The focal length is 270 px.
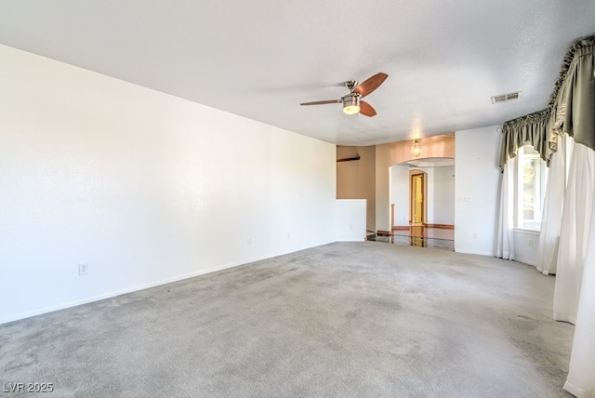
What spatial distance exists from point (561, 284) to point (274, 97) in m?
3.82

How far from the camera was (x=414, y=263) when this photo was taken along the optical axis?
4.71 meters

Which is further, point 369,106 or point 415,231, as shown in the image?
point 415,231

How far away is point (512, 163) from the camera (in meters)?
5.00

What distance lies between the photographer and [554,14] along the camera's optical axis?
206 centimetres

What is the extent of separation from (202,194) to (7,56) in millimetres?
2417

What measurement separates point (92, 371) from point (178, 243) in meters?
2.12

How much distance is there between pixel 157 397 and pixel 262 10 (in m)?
2.68

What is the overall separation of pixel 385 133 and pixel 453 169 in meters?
5.88

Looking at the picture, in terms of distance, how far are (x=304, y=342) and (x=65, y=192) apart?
2921mm

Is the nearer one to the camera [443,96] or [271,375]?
[271,375]

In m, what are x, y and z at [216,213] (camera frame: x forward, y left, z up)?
(4.31, 1.31, -0.23)

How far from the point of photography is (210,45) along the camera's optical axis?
2.49m

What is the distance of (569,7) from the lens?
1.99 meters

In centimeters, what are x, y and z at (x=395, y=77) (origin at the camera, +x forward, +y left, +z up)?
(313, -114, 142)

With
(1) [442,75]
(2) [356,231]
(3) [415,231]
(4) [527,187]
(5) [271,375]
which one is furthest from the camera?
(3) [415,231]

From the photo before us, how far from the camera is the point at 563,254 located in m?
2.62

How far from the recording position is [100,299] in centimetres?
306

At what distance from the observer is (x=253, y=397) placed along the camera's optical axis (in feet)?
5.12

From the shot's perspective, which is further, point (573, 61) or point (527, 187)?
point (527, 187)

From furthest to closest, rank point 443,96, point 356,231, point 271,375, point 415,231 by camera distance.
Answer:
point 415,231 > point 356,231 > point 443,96 > point 271,375

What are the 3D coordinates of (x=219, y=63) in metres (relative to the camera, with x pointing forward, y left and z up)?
(2.85, 0.82, 1.44)

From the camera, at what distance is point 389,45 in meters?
2.46
